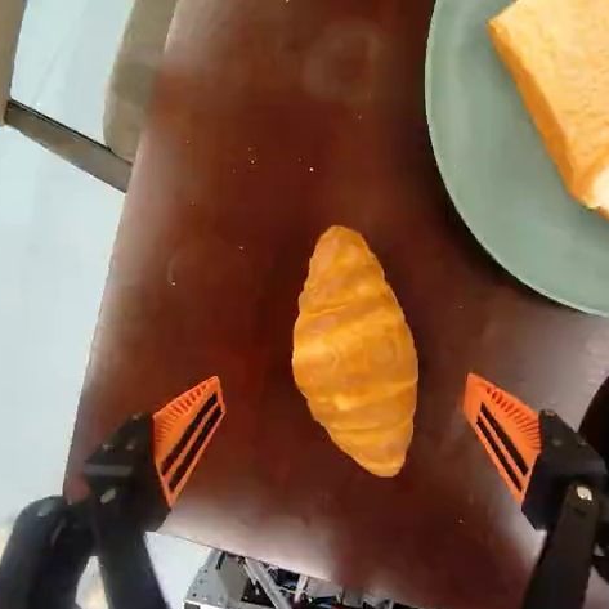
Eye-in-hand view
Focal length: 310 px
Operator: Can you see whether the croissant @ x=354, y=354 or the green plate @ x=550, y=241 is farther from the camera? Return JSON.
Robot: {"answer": "green plate"}
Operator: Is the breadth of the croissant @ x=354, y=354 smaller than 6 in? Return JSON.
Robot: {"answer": true}
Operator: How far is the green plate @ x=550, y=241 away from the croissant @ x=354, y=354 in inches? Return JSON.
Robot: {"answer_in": 5}
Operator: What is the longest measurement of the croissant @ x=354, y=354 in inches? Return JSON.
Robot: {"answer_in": 5}
